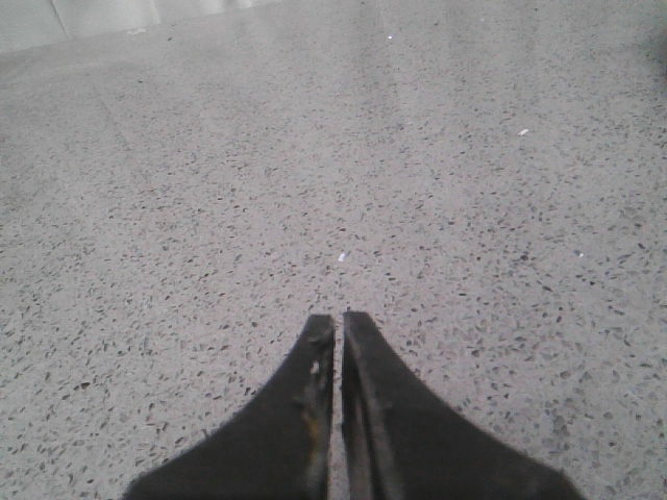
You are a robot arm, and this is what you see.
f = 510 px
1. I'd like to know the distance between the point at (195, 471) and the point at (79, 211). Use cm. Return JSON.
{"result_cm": 26.5}
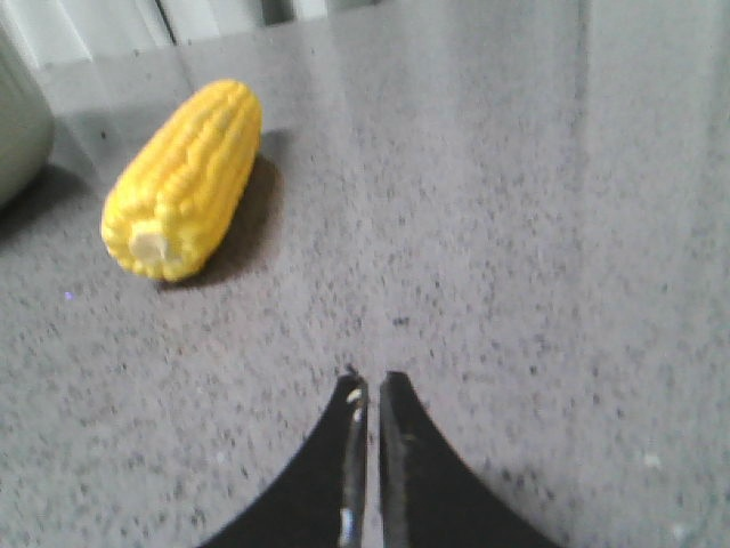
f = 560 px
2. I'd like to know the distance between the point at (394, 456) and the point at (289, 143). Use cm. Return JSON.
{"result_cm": 28.6}
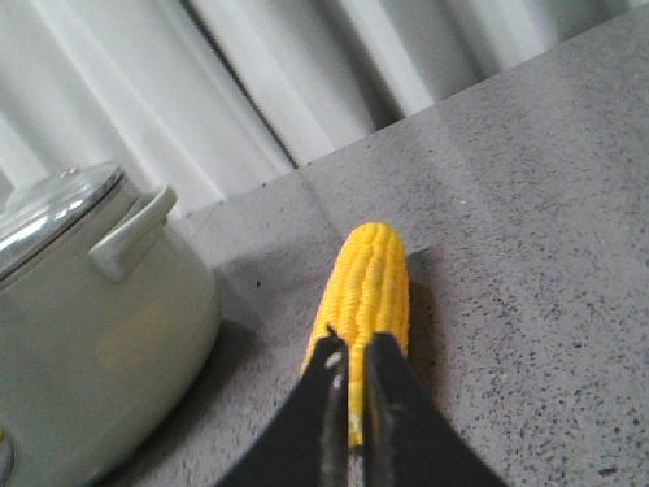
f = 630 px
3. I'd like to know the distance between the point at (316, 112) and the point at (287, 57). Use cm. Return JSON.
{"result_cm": 6.8}
